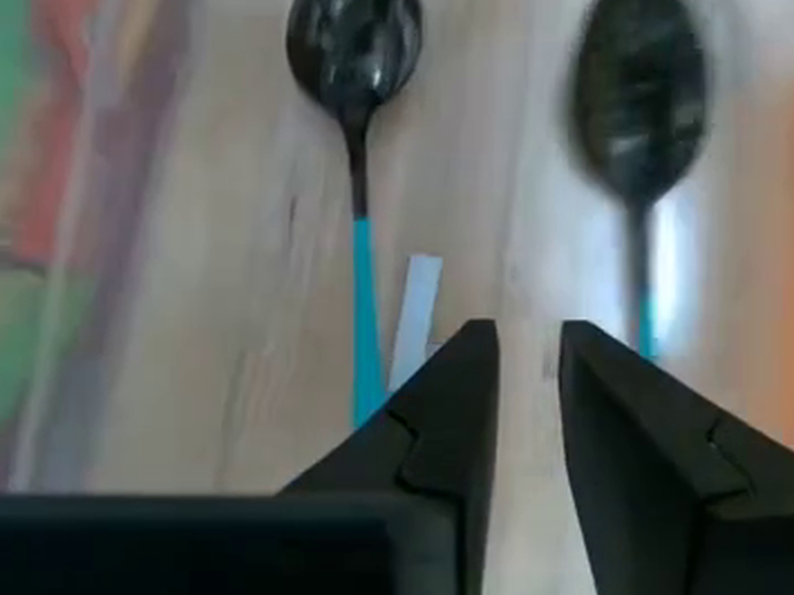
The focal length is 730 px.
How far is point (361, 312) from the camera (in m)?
0.224
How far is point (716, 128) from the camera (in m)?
0.227
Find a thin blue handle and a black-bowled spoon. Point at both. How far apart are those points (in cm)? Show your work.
Thin blue handle: pixel (367, 376), depth: about 22.1 cm
Black-bowled spoon: pixel (643, 61), depth: about 20.4 cm
Offset in the image plane: about 12.2 cm
Depth offset = 22.1 - 20.4 = 1.7 cm
Total distance = sqrt(offset in the image plane^2 + depth offset^2) = sqrt(12.2^2 + 1.7^2) = 12.3 cm
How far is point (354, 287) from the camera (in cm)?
22.5
